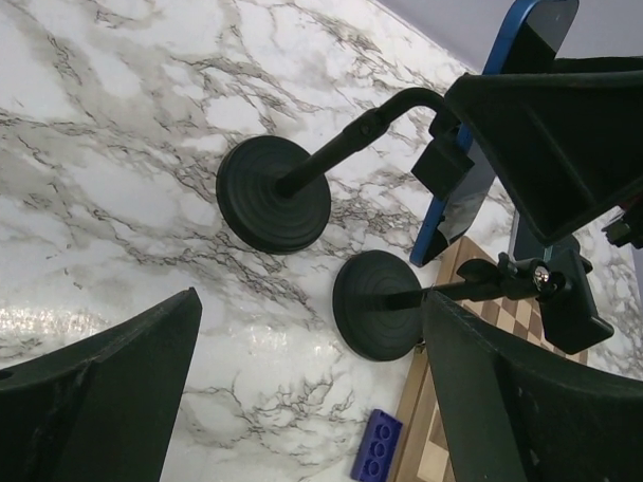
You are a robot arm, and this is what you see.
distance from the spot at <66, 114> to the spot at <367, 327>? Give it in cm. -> 30.3 cm
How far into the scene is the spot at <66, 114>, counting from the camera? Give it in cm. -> 30.9 cm
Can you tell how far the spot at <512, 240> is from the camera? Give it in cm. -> 58.3 cm
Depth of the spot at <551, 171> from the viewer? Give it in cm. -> 15.5 cm
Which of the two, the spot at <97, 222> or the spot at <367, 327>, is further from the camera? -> The spot at <367, 327>
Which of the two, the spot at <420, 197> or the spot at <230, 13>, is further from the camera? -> The spot at <420, 197>
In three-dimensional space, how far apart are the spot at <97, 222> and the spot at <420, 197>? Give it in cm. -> 34.9 cm
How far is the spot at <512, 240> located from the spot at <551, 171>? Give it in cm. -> 46.6 cm
